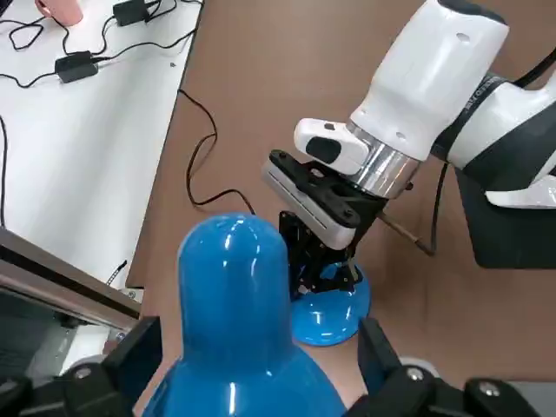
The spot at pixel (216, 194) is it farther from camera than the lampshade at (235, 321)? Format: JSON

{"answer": true}

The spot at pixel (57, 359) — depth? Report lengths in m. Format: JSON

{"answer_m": 0.469}

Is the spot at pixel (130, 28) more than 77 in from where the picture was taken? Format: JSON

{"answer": false}

